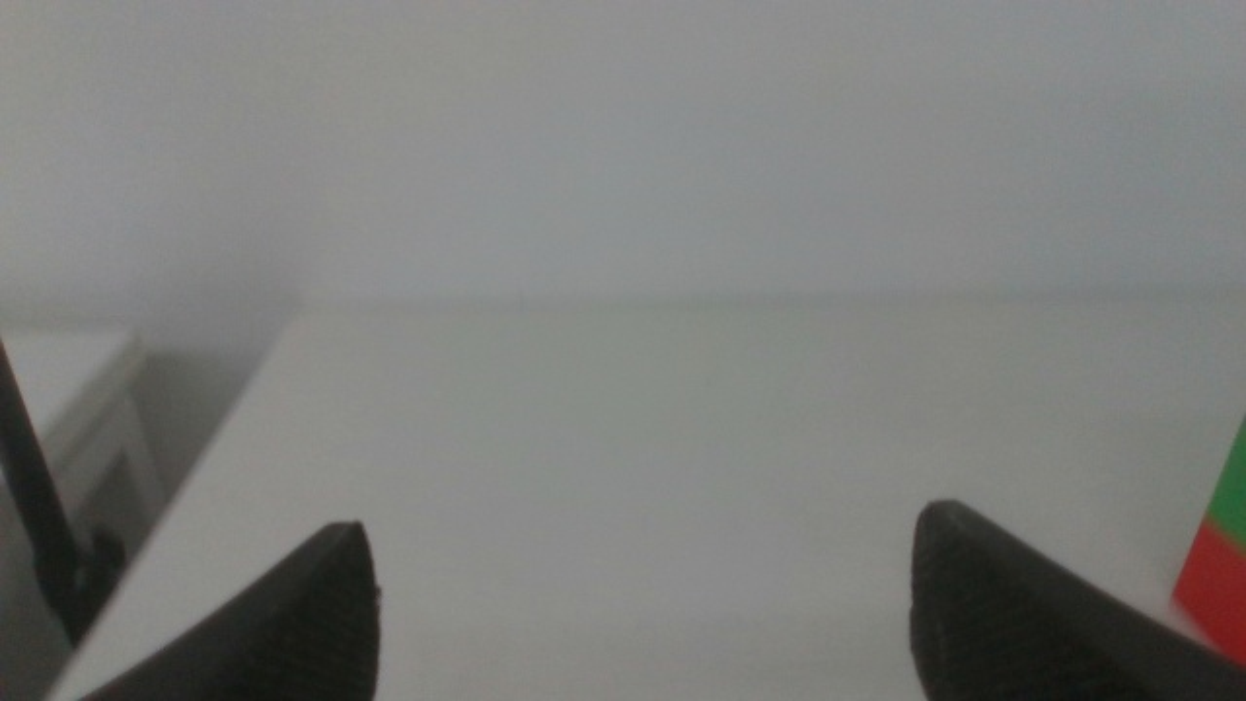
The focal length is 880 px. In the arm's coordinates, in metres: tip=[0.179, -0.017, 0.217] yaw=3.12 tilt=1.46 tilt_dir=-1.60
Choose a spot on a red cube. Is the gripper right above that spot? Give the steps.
Red cube: at (1217, 583)
Going straight down, the gripper lands: below the image
Error right in the image ≈ 0.247 m
Error up in the image ≈ 0.189 m
Image right, in the arm's axes = (cos(yaw), sin(yaw)) = (cos(3.12), sin(3.12)) = (-1.000, 0.022)
Image up, in the arm's axes = (-sin(yaw), cos(yaw)) = (-0.022, -1.000)
Move = error right × image right + error up × image up = 0.247 × (-1.000, 0.022) + 0.189 × (-0.022, -1.000) = (-0.251, -0.184) m
Target = tip + move = (0.179, -0.017) + (-0.251, -0.184) = (-0.072, -0.201) m
Length of the move = √((-0.251)² + (-0.184)²) = 0.311 m
Lined up (within 0.02 m)? 0.311 ≥ 0.02, so no
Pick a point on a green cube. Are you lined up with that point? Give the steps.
Green cube: at (1233, 489)
Going straight down, the gripper lands: below the image
Error right in the image ≈ 0.243 m
Error up in the image ≈ 0.195 m
Image right, in the arm's axes = (cos(yaw), sin(yaw)) = (cos(3.12), sin(3.12)) = (-1.000, 0.022)
Image up, in the arm's axes = (-sin(yaw), cos(yaw)) = (-0.022, -1.000)
Move = error right × image right + error up × image up = 0.243 × (-1.000, 0.022) + 0.195 × (-0.022, -1.000) = (-0.247, -0.190) m
Target = tip + move = (0.179, -0.017) + (-0.247, -0.190) = (-0.068, -0.207) m
Length of the move = √((-0.247)² + (-0.190)²) = 0.312 m
Lined up (within 0.02 m)? 0.312 ≥ 0.02, so no
